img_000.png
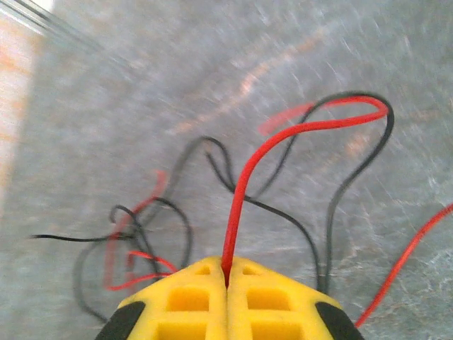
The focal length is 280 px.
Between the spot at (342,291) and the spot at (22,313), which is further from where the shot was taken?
the spot at (22,313)
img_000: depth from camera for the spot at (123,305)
6.3 cm
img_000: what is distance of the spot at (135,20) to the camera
37.5 cm
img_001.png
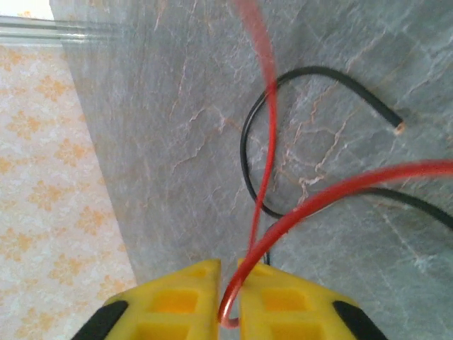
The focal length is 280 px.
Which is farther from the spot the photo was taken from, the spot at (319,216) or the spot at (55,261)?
the spot at (55,261)
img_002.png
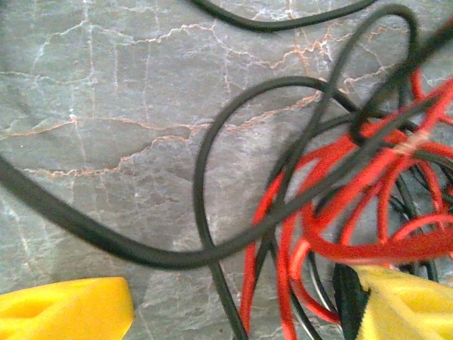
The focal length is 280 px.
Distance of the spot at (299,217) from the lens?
10.5 cm
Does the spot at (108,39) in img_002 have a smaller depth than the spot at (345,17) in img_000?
yes
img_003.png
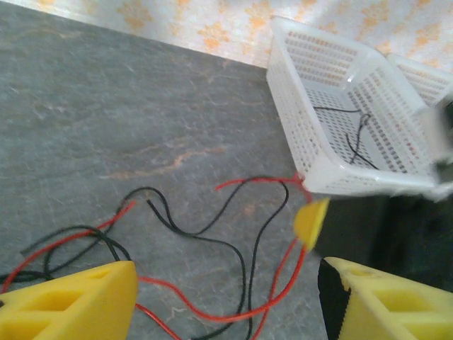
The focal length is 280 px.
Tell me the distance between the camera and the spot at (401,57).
60.4 cm
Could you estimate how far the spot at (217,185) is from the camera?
37.1 cm
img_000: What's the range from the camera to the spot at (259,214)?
22.4 cm
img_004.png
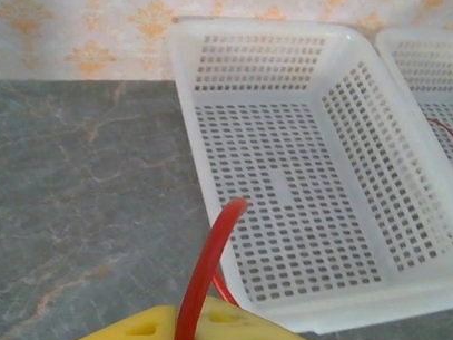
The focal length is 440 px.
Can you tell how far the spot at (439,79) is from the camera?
68.9 cm
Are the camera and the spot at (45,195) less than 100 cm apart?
yes
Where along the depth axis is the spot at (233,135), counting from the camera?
55.6 cm
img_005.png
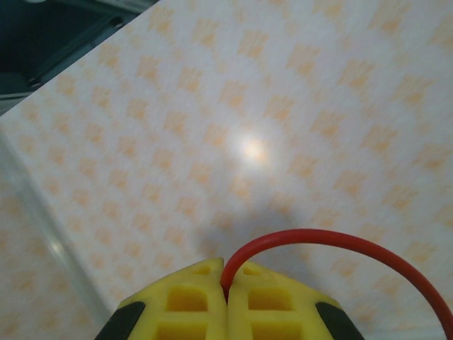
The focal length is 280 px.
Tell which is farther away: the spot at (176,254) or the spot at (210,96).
the spot at (176,254)
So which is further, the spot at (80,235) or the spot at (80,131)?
the spot at (80,235)
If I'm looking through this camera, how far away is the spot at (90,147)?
68.1 cm
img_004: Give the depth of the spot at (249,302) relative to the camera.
34.4 cm
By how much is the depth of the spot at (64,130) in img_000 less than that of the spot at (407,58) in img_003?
20.5 cm
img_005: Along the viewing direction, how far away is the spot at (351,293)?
60.7 cm
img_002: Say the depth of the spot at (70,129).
8.7 cm
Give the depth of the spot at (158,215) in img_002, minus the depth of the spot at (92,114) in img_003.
-27.6 cm
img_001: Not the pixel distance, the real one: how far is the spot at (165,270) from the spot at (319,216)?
25.8 cm
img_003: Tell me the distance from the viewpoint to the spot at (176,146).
38.6 cm
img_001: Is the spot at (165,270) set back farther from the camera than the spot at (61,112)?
no
